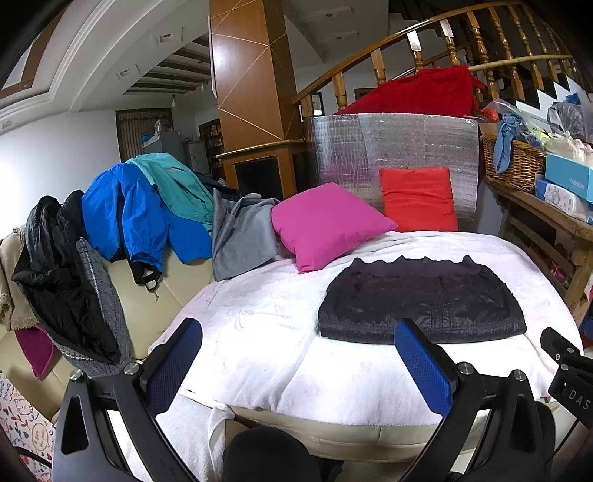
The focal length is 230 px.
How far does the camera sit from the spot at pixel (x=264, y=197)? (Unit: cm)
Roughly 124 cm from the viewpoint.
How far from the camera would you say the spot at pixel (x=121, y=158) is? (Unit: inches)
114 in or so.
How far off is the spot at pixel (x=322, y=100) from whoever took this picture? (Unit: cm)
The spot at pixel (x=322, y=100) sits about 372 cm away.
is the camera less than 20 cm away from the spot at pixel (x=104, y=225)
No.
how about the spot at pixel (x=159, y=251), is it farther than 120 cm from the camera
No.
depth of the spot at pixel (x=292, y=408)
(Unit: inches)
Roughly 14 in.
